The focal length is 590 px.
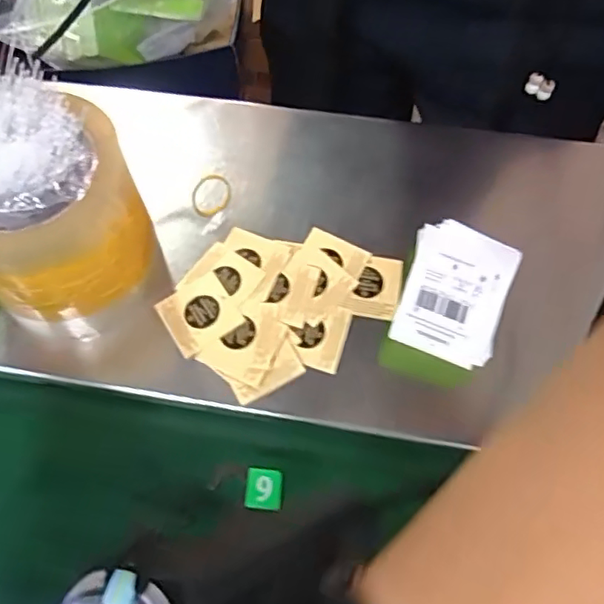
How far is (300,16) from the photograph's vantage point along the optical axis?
0.505 meters

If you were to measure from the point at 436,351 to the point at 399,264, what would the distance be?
0.071 m

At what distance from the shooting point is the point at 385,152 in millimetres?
432

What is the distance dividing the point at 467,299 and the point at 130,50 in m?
0.371

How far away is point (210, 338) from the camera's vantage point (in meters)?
0.375

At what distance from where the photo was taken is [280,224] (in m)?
0.413

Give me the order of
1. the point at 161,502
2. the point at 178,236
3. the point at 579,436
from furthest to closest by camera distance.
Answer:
1. the point at 178,236
2. the point at 161,502
3. the point at 579,436

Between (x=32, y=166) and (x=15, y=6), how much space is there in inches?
10.30

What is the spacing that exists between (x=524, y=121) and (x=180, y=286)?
0.326 meters

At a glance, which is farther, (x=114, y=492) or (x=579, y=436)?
(x=114, y=492)

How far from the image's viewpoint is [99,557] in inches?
13.76

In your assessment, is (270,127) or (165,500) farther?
(270,127)

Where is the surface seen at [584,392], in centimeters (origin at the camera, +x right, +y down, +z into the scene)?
(7.9, 2.4, 17.6)

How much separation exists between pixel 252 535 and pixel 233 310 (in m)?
0.129

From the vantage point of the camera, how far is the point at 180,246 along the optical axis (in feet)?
1.321

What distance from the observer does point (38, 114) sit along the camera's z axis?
28.1 cm

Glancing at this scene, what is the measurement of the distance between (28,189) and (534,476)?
9.30 inches

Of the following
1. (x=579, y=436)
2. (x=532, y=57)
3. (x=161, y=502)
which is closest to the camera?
(x=579, y=436)

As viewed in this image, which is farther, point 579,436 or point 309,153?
point 309,153

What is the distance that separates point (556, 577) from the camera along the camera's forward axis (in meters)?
0.164

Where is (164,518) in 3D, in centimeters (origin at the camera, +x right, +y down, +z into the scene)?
(-8.0, 12.2, 35.8)

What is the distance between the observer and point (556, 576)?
6.45 inches

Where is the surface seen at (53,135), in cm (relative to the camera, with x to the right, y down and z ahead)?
(-12.2, -8.3, 27.5)
